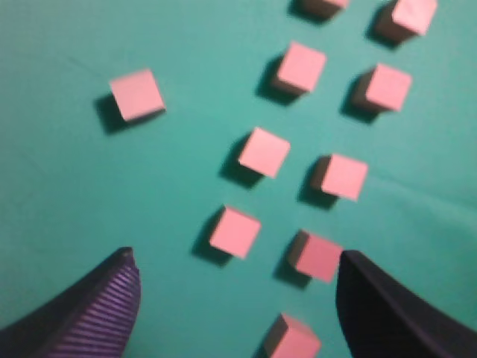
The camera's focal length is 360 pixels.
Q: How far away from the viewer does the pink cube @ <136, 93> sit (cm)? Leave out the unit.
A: 29.4
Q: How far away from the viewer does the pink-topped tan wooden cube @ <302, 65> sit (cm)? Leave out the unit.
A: 31.2
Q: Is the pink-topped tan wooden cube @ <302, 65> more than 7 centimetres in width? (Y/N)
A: N
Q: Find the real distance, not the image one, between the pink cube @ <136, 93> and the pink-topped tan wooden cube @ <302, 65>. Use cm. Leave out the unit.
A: 14.0
